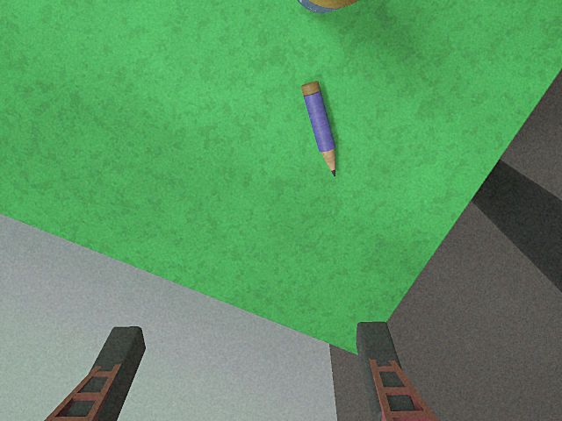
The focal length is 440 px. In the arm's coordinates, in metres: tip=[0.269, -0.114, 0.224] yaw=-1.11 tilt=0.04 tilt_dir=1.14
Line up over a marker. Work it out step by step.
Marker: at (320, 122)
Spot straight below the gripper: (279, 134)
Gap right in the image: about 0.037 m
Gap up in the image: about 0.014 m
Image right, in the arm's axes = (cos(yaw), sin(yaw)) = (cos(-1.11), sin(-1.11)) = (0.445, -0.896)
Image up, in the arm's axes = (-sin(yaw), cos(yaw)) = (0.896, 0.445)
Move = gap right * image right + gap up * image up = 0.037 * (0.445, -0.896) + 0.014 * (0.896, 0.445) = (0.029, -0.027) m
Target = tip + move = (0.269, -0.114) + (0.029, -0.027) = (0.298, -0.141) m
Distance to move = sqrt(0.029^2 + (-0.027)^2) = 0.040 m
Lined up to begin with (within 0.02 m)? 0.040 >= 0.02, so no
